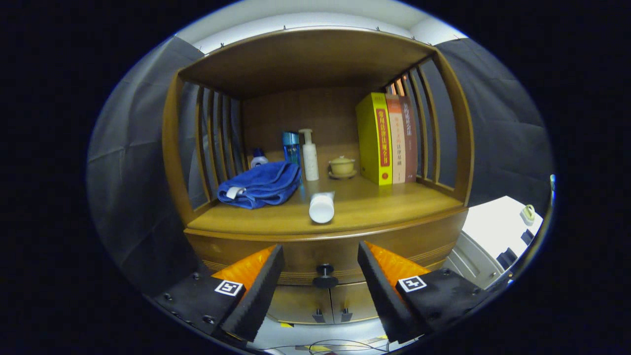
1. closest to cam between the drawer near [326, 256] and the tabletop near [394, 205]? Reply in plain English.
The drawer is closest.
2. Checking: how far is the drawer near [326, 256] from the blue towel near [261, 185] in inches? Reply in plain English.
Around 8.4 inches, point to point.
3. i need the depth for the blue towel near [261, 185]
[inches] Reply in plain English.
Roughly 13.1 inches.
